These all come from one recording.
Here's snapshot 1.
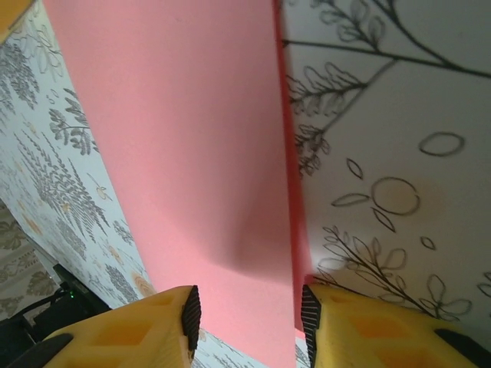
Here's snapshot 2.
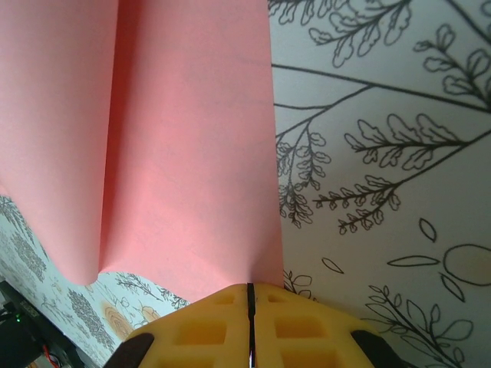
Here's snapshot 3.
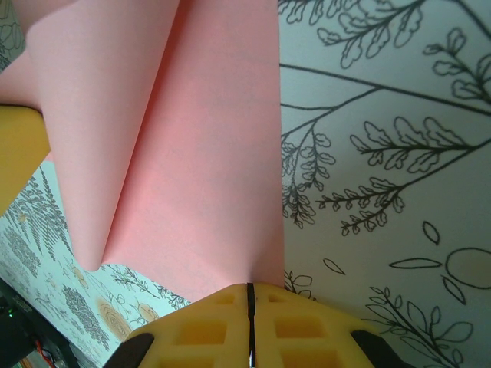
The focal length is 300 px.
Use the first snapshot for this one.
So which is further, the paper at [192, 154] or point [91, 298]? point [91, 298]
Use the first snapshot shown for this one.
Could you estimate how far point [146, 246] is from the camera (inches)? 6.6 inches
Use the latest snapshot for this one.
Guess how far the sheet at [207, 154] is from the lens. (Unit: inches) 3.1 inches
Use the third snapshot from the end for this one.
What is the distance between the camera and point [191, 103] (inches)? 3.3 inches
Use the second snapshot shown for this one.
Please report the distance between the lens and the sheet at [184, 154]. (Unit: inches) 3.3 inches
